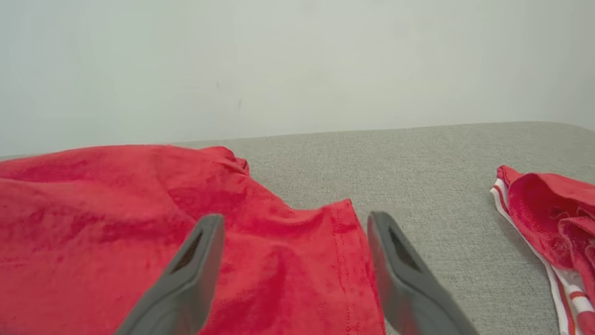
the grey fabric-covered worktop at (448,173) depth value - 13.4 in
depth reading for the red garment at (132,253) - 8.1 in
the spot at (542,70) farther than the spot at (480,198) by - 12.2 in
the spot at (234,202)-to-spot at (481,94) depth gap - 14.7 in
depth at the spot at (45,136) - 28.1 in
the spot at (482,69) depth from viewpoint - 24.2 in
camera-to-spot at (97,195) distance - 8.6 in
